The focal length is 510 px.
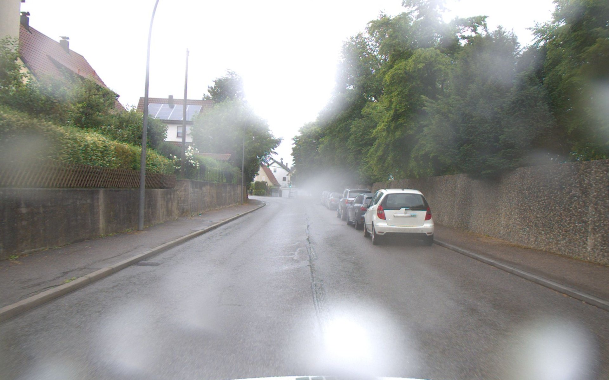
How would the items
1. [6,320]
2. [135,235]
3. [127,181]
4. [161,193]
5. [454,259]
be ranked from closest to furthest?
[6,320] → [454,259] → [135,235] → [127,181] → [161,193]

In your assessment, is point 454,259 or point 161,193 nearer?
point 454,259

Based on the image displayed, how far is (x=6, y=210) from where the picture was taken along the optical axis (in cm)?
955

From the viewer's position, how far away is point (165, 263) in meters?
10.8

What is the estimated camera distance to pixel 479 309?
6820 mm

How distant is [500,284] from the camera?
863 centimetres

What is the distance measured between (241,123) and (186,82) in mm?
23847

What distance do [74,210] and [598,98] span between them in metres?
11.7

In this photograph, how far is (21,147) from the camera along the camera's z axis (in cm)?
1048

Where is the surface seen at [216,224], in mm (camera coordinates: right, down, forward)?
(-3730, 1461, 20544)

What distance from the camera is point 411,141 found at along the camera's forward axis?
25.9 metres

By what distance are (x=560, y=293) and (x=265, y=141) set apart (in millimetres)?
45320

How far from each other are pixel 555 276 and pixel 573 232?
399 centimetres

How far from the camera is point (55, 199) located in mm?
11615

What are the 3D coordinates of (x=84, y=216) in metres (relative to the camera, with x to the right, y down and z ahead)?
(-5.72, 0.71, 13.05)

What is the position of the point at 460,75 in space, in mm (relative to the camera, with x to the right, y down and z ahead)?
(4896, -3429, 16576)

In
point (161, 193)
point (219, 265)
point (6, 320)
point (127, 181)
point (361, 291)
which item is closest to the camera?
point (6, 320)

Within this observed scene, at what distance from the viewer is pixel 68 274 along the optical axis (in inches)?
338

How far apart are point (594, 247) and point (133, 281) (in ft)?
31.8

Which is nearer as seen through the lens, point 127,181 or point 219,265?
point 219,265

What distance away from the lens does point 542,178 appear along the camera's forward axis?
46.2 ft

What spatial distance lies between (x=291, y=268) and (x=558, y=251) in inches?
279

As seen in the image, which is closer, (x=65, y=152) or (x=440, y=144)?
(x=65, y=152)
